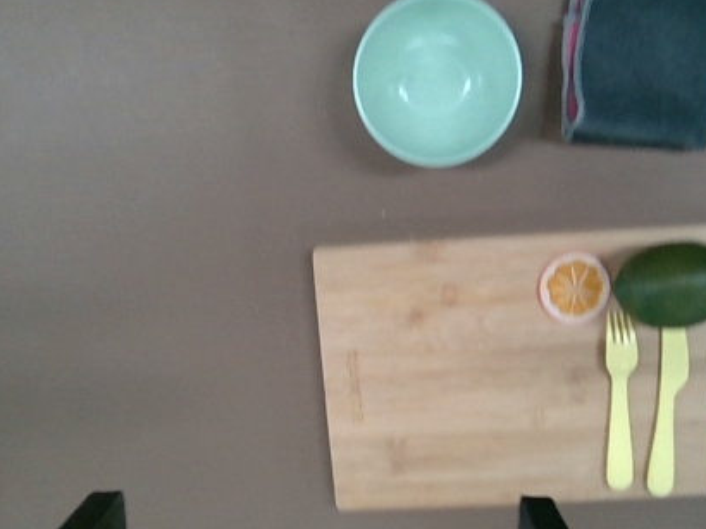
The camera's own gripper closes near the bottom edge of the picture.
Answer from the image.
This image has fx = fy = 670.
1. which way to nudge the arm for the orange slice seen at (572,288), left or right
right
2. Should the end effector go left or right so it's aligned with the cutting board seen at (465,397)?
right
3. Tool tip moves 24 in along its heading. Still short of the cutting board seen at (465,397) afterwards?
no
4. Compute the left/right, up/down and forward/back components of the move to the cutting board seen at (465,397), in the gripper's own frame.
94 mm right / 96 mm down / 398 mm forward
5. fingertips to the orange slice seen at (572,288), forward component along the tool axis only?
379 mm
